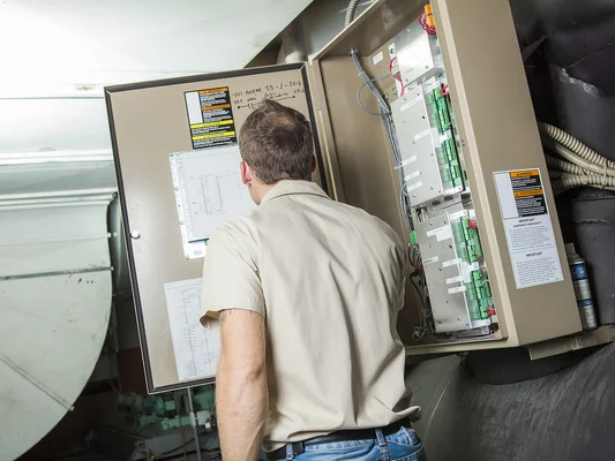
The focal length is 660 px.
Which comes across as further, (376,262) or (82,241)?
(82,241)

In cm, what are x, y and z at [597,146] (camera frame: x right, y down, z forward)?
(91, -26, 209)

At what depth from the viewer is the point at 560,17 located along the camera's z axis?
6.50ft

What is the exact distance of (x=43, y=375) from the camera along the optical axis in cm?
369

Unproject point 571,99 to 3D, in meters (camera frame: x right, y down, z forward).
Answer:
(0.85, -0.42, 2.13)

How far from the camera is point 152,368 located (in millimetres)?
2224

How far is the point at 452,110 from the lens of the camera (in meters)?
1.92

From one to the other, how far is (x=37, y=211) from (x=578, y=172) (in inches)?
122

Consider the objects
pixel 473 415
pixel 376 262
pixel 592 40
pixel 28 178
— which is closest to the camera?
pixel 376 262

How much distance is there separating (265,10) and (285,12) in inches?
3.2

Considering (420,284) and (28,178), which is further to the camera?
(28,178)

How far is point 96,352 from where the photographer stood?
12.7 feet

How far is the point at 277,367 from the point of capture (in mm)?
1511

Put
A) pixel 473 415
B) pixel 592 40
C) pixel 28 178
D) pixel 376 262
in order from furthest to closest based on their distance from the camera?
pixel 28 178
pixel 473 415
pixel 592 40
pixel 376 262

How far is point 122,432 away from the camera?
511 centimetres

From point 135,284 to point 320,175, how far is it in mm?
768

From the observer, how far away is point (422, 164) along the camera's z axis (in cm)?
205

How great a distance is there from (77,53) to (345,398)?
178cm

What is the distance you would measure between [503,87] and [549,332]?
2.28 ft

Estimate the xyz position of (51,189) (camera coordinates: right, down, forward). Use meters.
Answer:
(-1.55, -0.25, 3.94)

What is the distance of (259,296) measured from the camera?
147cm

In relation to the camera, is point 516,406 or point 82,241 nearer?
point 516,406

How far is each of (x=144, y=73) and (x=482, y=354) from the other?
1792 millimetres
